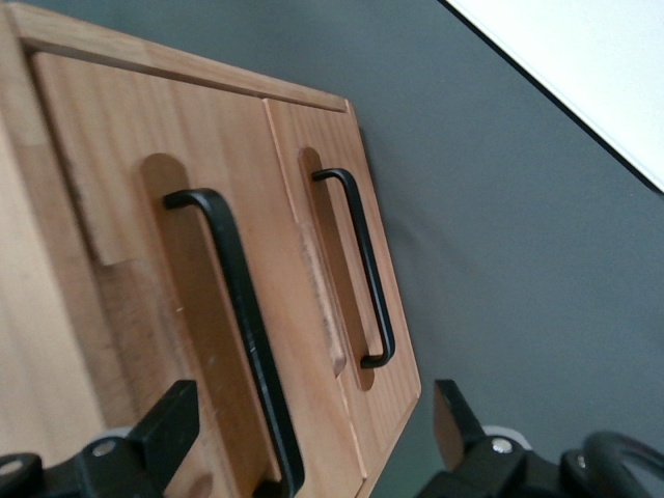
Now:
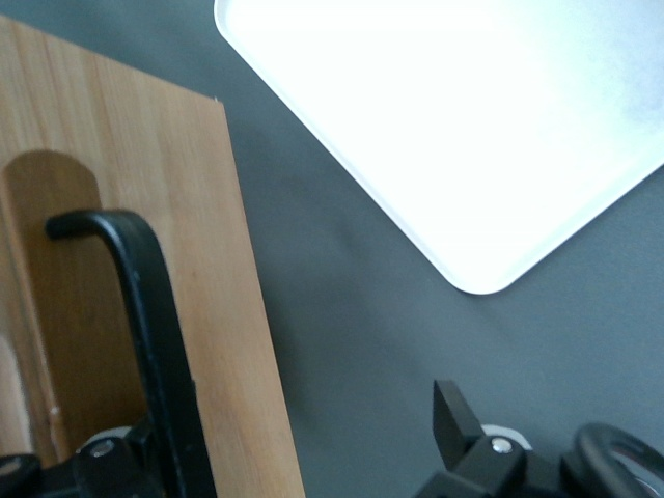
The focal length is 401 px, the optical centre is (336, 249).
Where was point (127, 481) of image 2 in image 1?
on the gripper
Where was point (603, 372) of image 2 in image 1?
out of view
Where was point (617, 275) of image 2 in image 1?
out of view
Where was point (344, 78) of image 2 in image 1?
out of view
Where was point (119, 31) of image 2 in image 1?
out of view
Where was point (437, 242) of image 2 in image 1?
[646, 153]
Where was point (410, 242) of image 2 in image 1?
[612, 155]
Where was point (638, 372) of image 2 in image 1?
out of view
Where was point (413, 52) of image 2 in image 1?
out of view
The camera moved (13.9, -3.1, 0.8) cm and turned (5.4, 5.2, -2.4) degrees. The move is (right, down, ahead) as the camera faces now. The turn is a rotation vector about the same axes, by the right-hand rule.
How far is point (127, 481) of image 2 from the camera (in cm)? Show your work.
Match in image 1: it moves with the camera, so can't triangulate
Depth by eye ≈ 8.2 cm
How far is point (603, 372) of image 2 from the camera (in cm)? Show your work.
Match in image 1: out of view, so can't triangulate
Depth by eye ≈ 30.9 cm
